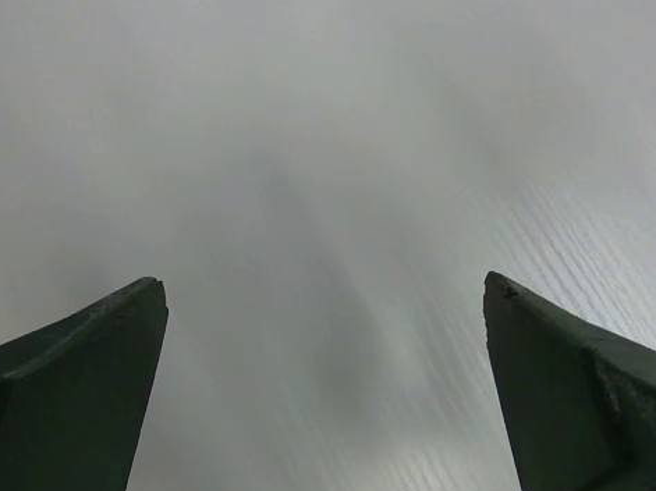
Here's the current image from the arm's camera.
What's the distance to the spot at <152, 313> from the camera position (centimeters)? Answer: Roughly 13.8 centimeters from the viewpoint.
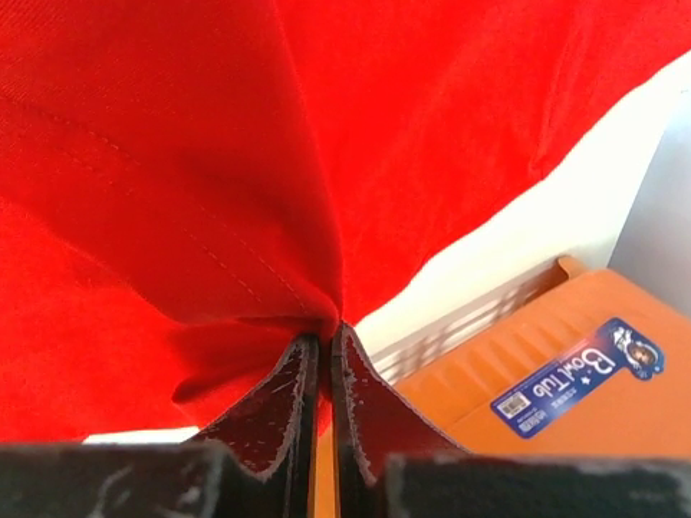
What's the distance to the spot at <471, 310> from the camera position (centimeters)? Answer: Roughly 39.5 centimeters from the viewpoint.
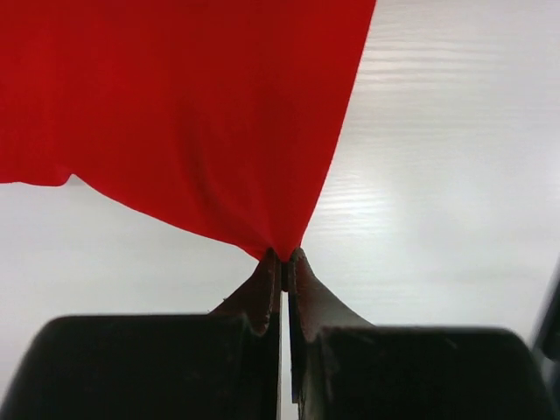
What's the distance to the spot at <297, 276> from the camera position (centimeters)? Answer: Roughly 10.5 centimeters from the viewpoint.
